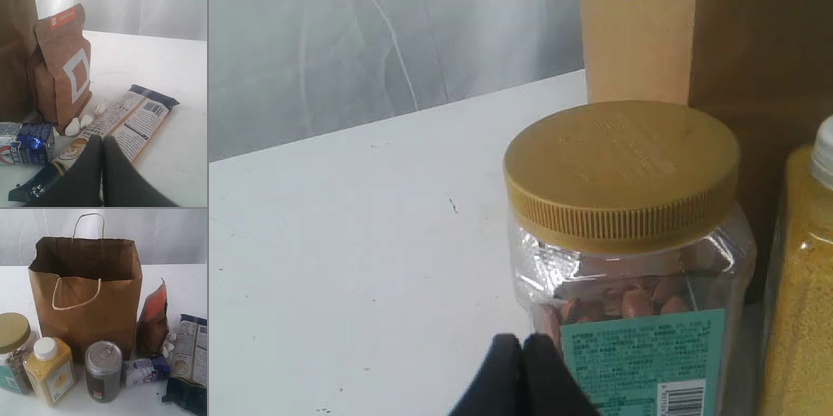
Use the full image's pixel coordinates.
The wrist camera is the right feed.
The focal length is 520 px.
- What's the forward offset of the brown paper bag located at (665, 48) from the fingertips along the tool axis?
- 16.6 centimeters.
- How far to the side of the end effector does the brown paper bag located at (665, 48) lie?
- Right: 7.0 centimeters.
